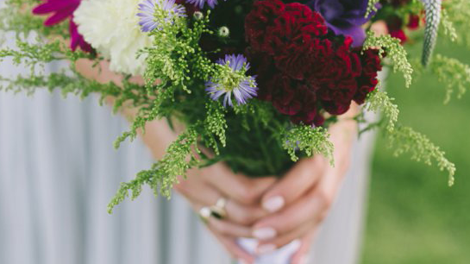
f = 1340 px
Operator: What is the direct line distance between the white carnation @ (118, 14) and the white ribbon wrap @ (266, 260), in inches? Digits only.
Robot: 12.3
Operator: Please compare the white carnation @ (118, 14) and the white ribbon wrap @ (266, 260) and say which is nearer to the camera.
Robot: white carnation
